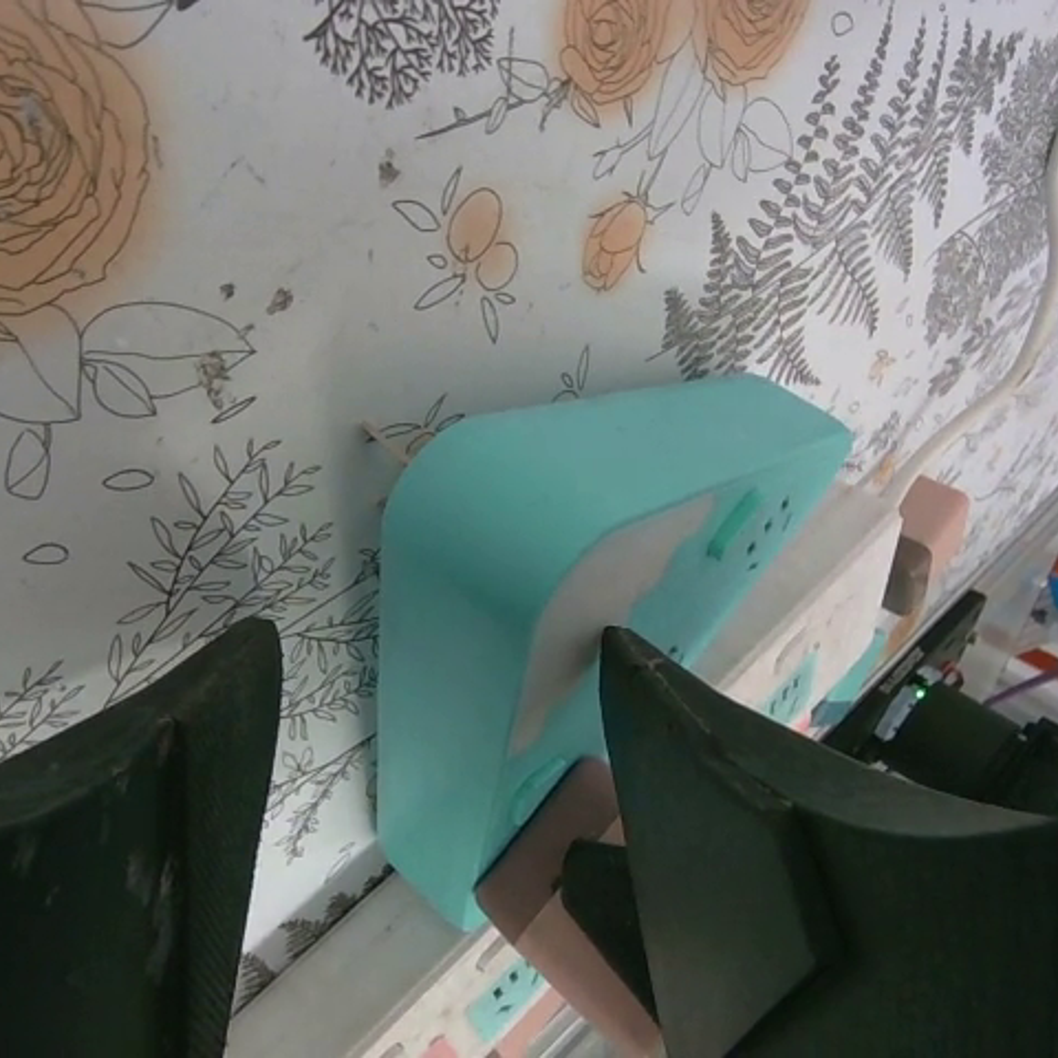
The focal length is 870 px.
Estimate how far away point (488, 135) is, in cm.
14.0
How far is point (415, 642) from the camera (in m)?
0.15
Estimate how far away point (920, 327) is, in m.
0.30
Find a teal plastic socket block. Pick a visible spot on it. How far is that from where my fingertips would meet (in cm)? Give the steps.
Where the fingertips would meet: at (437, 639), depth ≈ 14.9 cm
Teal plastic socket block: at (549, 523), depth ≈ 12.3 cm
Ahead = object depth - fingertip depth = 12.3 - 14.9 = -2.6 cm
Right of the fingertips ≈ 1.6 cm
Down from the fingertips ≈ -2.0 cm
Total distance = √(ahead² + right² + down²) = √((-2.6)² + 1.6² + (-2.0)²) = 3.6 cm
